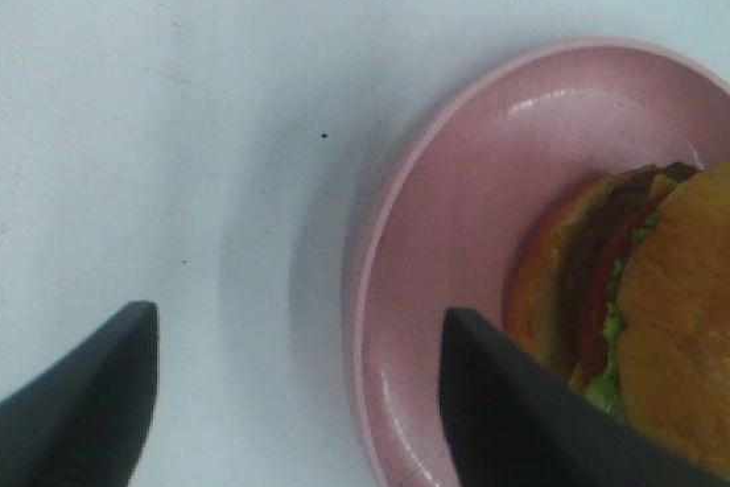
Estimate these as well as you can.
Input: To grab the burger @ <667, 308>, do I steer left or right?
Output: right
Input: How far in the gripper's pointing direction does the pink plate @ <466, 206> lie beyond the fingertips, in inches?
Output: approximately 4.8 in
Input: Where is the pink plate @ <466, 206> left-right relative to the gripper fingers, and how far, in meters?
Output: right by 0.061 m
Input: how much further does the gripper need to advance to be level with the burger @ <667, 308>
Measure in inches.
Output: approximately 2.4 in
